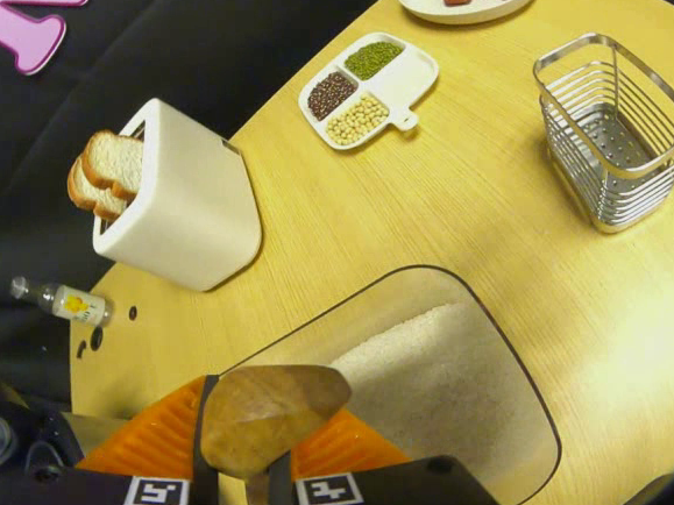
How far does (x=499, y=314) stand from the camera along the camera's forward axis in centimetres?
25.5

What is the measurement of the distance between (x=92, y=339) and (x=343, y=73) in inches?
26.92

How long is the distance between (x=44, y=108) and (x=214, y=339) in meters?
0.484

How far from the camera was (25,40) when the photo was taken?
31.3cm

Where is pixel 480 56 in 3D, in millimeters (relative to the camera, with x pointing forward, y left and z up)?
(325, -168, 222)

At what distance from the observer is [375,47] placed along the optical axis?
406 mm

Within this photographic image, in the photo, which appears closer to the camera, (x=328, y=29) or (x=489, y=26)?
(x=489, y=26)

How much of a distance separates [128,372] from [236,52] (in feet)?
2.024

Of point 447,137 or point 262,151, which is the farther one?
point 262,151

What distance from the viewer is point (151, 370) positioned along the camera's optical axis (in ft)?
1.491

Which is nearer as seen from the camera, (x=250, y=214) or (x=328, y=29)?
(x=250, y=214)

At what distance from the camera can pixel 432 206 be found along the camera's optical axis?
31.7cm

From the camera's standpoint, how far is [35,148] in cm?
44.2

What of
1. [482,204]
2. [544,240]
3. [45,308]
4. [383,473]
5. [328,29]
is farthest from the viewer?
[328,29]

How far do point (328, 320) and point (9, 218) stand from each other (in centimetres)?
62.8

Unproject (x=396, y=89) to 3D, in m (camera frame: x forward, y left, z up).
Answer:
(0.363, -0.073, 0.193)

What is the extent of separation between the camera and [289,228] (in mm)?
405

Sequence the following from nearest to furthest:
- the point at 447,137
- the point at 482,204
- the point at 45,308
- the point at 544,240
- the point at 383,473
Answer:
the point at 383,473 → the point at 544,240 → the point at 482,204 → the point at 447,137 → the point at 45,308

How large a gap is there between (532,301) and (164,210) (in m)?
0.318

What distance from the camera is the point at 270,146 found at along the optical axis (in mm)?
477

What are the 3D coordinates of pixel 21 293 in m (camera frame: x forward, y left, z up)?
(0.448, 0.503, -0.096)

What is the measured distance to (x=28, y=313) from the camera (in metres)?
0.687

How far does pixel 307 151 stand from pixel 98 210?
0.252m
